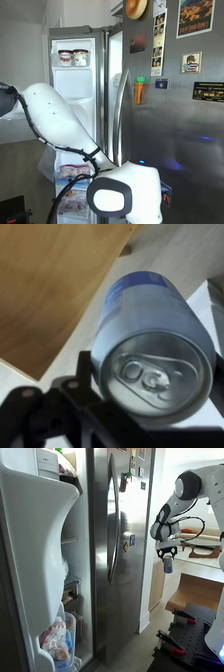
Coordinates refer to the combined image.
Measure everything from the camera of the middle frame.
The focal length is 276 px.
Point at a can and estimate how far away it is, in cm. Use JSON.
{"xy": [149, 308], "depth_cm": 14.8}
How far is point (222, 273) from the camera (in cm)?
103.7
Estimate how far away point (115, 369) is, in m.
0.14
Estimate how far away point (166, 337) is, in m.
0.14
